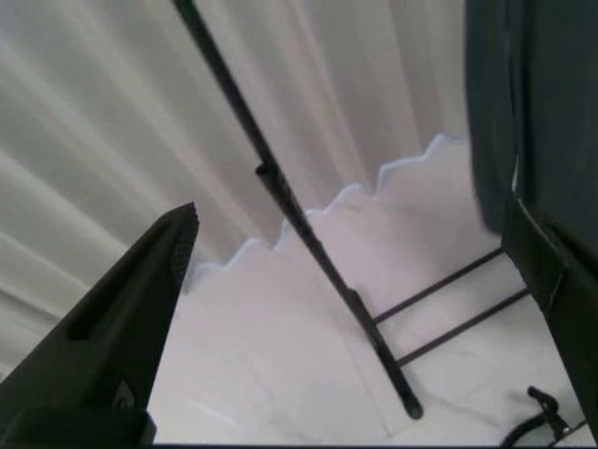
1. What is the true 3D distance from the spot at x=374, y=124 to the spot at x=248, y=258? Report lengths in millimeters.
665mm.
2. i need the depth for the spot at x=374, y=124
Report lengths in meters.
1.38m.
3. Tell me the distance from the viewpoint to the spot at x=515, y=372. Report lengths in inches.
39in.
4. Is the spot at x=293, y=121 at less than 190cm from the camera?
Yes.
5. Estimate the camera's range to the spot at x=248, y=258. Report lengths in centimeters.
153cm.
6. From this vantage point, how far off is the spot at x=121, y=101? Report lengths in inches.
42in.
